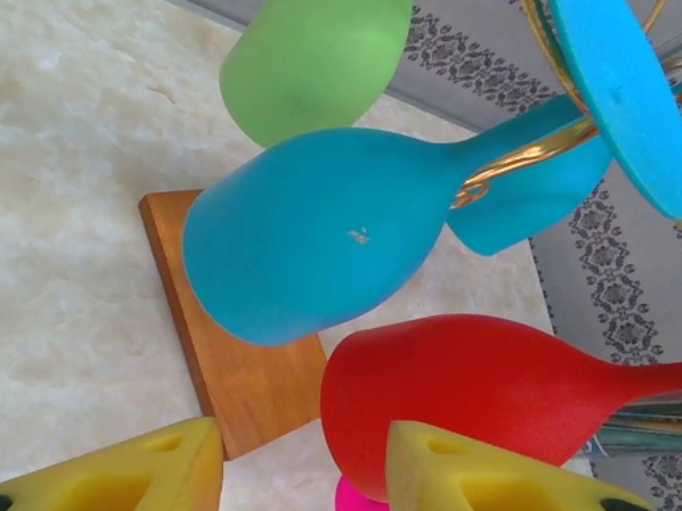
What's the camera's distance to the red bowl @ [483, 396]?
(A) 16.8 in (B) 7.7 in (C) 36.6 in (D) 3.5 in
B
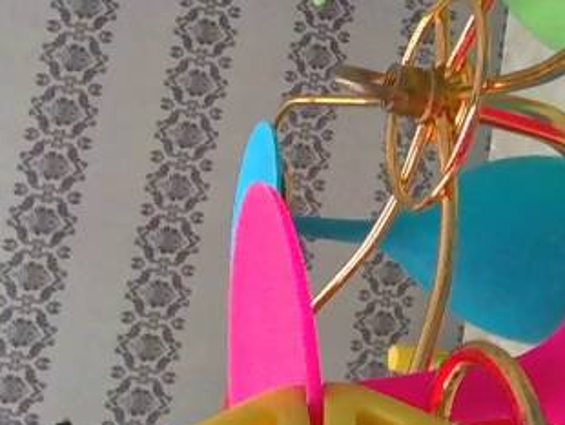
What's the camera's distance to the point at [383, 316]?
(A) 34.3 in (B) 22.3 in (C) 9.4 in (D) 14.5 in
A
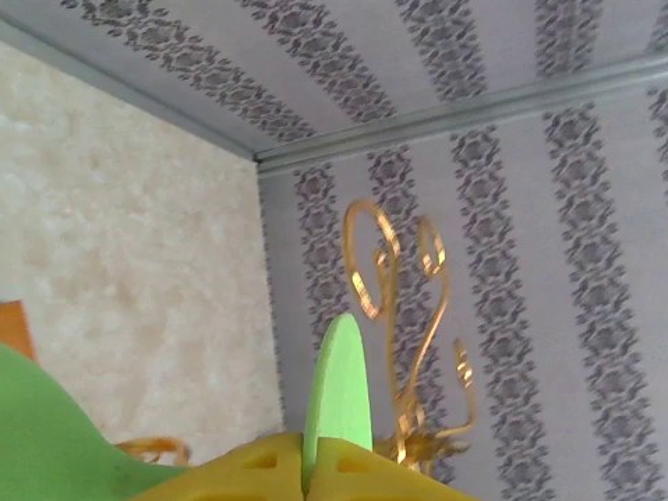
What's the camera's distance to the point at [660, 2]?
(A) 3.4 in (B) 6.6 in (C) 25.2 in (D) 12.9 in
C
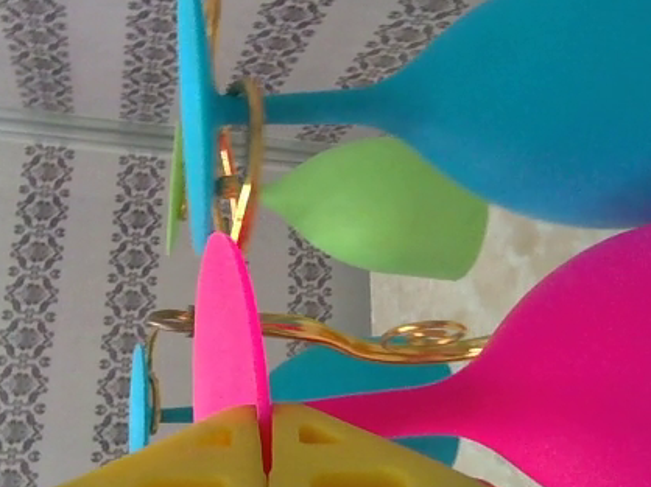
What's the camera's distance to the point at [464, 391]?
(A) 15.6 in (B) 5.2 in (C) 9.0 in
B
